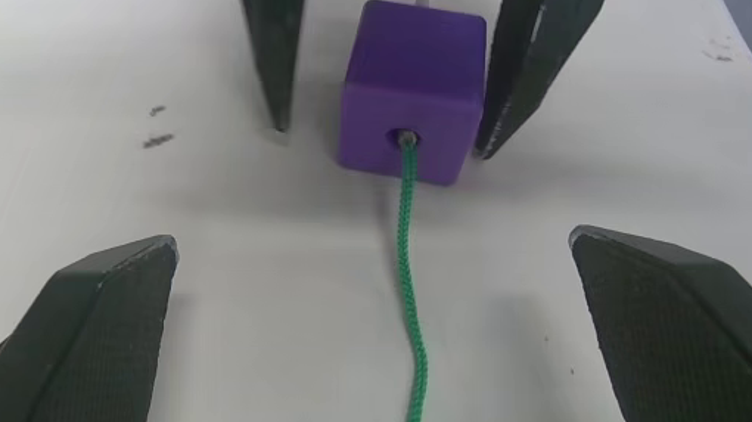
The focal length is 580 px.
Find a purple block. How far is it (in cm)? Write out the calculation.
Position in the image: (419, 58)
Edges: (346, 81), (481, 104)
Size in the image = sqrt((481 - 346)^2 + (104 - 81)^2) = 137 px
True size: about 2.7 cm
Distance from the camera = focal length * true size / size in the image = 580 * 2.7 / 137 = 11.4 cm
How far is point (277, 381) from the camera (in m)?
0.11
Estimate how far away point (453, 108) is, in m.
0.12
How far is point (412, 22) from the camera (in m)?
0.13
